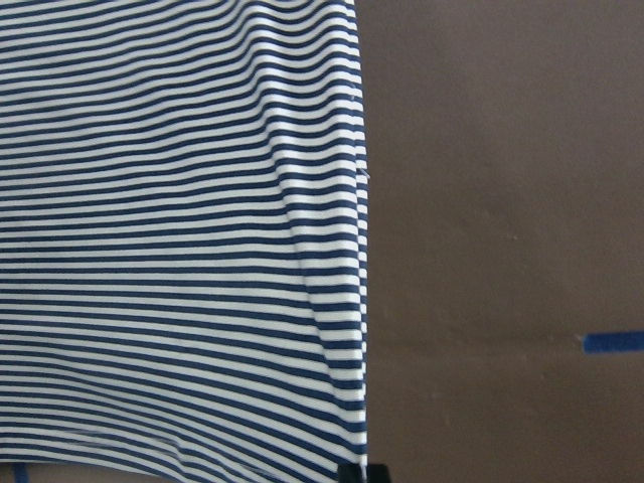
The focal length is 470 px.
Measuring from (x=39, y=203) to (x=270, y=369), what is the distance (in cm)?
15.9

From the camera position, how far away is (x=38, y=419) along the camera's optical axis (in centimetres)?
25.5

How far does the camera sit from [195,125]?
238mm

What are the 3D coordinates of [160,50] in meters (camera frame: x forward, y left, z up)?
(0.250, 0.087, 0.102)

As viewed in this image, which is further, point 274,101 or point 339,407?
point 274,101

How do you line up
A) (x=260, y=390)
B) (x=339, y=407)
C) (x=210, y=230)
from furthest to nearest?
1. (x=210, y=230)
2. (x=260, y=390)
3. (x=339, y=407)

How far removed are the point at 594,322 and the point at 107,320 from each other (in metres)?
0.246

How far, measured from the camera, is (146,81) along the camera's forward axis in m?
0.249

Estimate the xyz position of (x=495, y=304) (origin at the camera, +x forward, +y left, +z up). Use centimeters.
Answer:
(23.7, -8.8, -3.3)

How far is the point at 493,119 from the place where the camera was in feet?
0.761

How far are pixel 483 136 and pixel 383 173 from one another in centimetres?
5.2

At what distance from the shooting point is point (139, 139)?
247 mm

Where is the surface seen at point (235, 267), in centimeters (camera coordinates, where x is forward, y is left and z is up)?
(22.3, 4.2, -1.3)

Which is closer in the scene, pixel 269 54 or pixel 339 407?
pixel 339 407

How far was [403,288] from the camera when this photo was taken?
0.245 meters

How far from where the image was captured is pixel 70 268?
0.813ft

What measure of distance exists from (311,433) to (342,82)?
15.4cm

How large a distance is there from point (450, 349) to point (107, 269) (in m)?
0.184

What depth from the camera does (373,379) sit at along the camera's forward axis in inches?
9.98

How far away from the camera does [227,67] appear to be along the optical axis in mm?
238

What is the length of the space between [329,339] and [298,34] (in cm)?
14.4

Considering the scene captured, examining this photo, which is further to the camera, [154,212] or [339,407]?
[154,212]

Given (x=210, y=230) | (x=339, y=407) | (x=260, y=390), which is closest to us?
(x=339, y=407)
